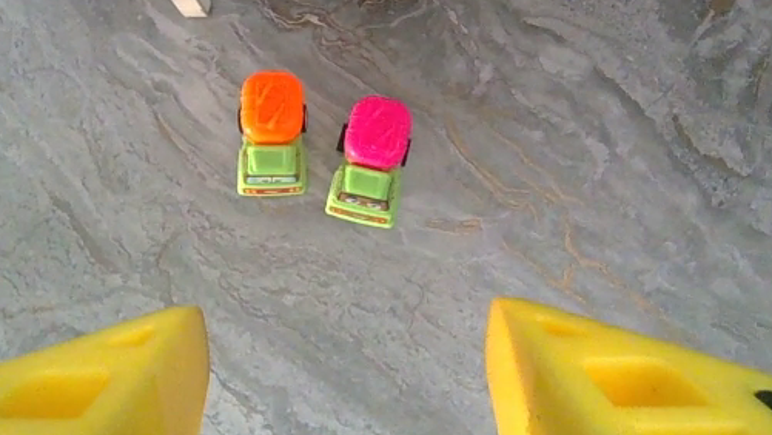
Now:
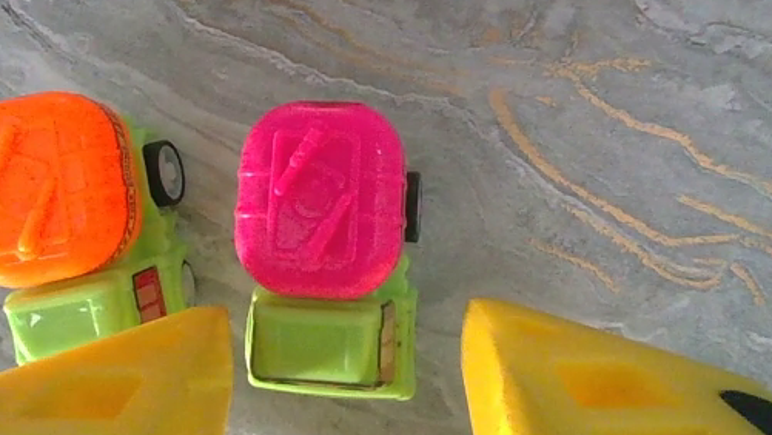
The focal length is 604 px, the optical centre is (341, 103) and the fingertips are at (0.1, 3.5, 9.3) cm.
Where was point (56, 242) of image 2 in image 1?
[282, 125]
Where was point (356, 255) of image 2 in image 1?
[390, 151]
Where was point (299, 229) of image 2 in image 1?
[371, 138]
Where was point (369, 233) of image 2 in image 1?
[395, 145]
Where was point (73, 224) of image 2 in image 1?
[288, 121]
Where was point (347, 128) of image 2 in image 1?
[394, 108]
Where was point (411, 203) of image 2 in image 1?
[407, 148]
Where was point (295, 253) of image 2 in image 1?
[368, 146]
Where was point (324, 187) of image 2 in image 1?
[383, 125]
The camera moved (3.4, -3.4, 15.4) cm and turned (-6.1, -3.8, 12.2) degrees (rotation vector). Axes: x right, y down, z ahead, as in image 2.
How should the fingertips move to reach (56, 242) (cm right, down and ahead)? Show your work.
In image 1: (282, 125)
Lens distortion: small
Corrected for the turn = (282, 125) rotated by (6.1, 3.8, -12.2) degrees = (321, 69)
Shift in x = 321 - 56 = 265 px
Pixels from centre = 321 - 341 = -20 px
Depth = (focal length * move right - pixels from centre * move ahead) / shift = (604 * 3.4 - (-20) * 15.4) / 265 = (2053.6 - (-308)) / 265 = 2361.6 / 265 = 8.9 cm
Right of the camera = (x - centre x) * depth / focal length = (56 - 341) * 8.9 / 604 = -4.2 cm
Down from the camera = (y - centre y) * depth / focal length = (242 - 103) * 8.9 / 604 = 2.0 cm
Offset = (right, down, depth) - fingertips = (-4.2, 2.0, 8.9) - (0.1, 3.5, 9.3) = (-4.3, -1.5, -0.4) cm
Would the fingertips close on that exact spot? maybe
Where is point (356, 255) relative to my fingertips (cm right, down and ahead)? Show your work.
In image 1: (390, 151)
Lens distortion: small
Corrected for the turn = (390, 151) rotated by (6.1, 3.8, -12.2) degrees = (432, 71)
Shift in y = 71 - 255 = -184 px
Pixels from centre = 71 - 103 = -32 px
Depth = (focal length * move down - pixels from centre * move ahead) / shift = (604 * (-3.4) - (-32) * 15.4) / (-184) = (-2053.6 - (-492.8)) / (-184) = -1560.8 / (-184) = 8.5 cm
Right of the camera = (x - centre x) * depth / focal length = (356 - 341) * 8.5 / 604 = 0.2 cm
Down from the camera = (y - centre y) * depth / focal length = (255 - 103) * 8.5 / 604 = 2.1 cm
Offset = (right, down, depth) - fingertips = (0.2, 2.1, 8.5) - (0.1, 3.5, 9.3) = (0.1, -1.4, -0.8) cm
Would the fingertips close on that exact spot? maybe
